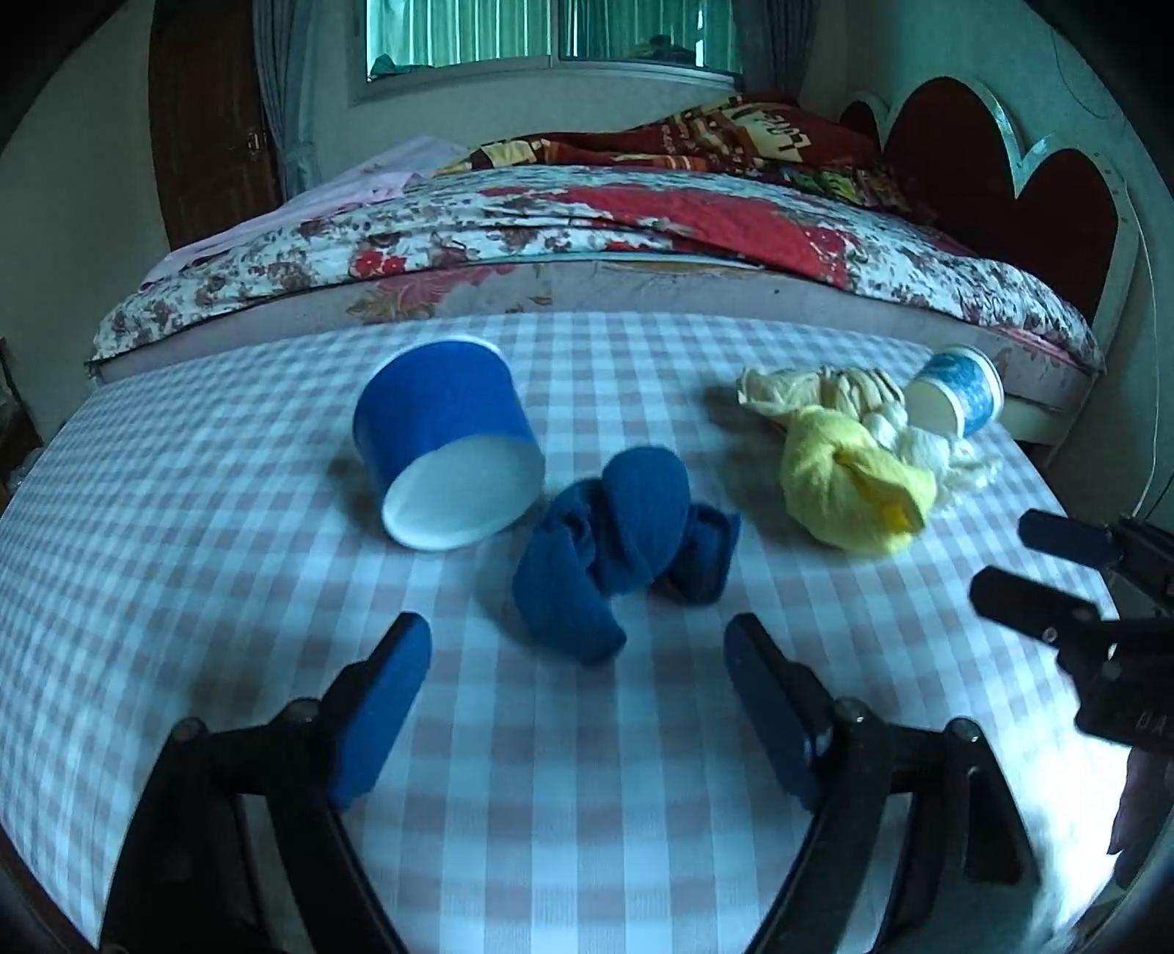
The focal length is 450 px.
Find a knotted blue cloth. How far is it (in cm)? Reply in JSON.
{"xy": [625, 528], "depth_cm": 14.9}
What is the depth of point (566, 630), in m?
0.15
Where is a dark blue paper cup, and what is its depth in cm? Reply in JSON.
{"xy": [446, 445], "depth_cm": 14.8}
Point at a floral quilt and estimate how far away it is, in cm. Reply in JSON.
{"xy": [491, 216], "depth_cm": 38.4}
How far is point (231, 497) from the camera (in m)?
0.22
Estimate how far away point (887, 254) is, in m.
0.39
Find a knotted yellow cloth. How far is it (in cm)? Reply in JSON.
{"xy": [862, 501], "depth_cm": 16.4}
